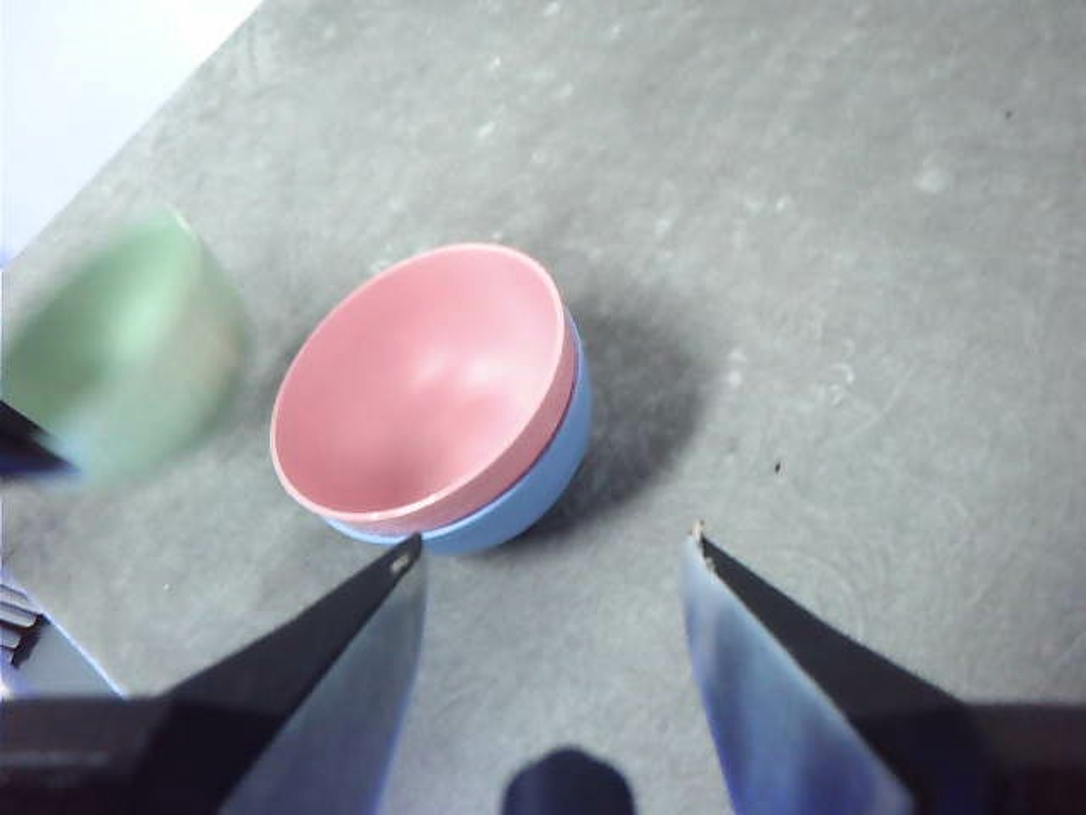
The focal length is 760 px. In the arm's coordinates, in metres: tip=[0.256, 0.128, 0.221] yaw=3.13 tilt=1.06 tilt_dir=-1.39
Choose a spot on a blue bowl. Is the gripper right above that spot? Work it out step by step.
Blue bowl: at (526, 501)
Where the gripper would land: (720, 795)
Offset right in the picture ≈ -0.056 m
Offset up in the picture ≈ 0.095 m
Picture right, in the arm's axes = (cos(yaw), sin(yaw)) = (cos(3.13), sin(3.13)) = (-1.000, 0.012)
Picture up, in the arm's axes = (-sin(yaw), cos(yaw)) = (-0.012, -1.000)
Move = offset right · picture right + offset up · picture up = -0.056 · (-1.000, 0.012) + 0.095 · (-0.012, -1.000) = (0.055, -0.096) m
New position = tip + move = (0.256, 0.128) + (0.055, -0.096) = (0.311, 0.032) m
Length of the move = √(0.055² + (-0.096)²) = 0.111 m
Lined up (within 0.02 m)? 0.111 ≥ 0.02, so no
